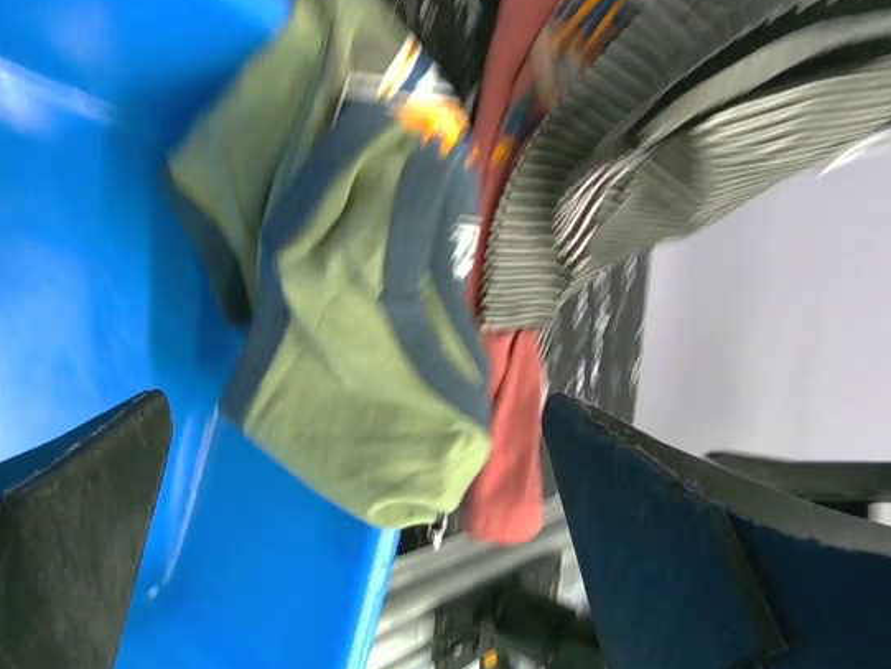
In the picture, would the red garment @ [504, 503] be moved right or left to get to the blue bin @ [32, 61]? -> left
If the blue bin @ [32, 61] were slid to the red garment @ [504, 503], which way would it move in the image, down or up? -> down
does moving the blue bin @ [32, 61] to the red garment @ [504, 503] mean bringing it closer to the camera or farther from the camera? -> farther
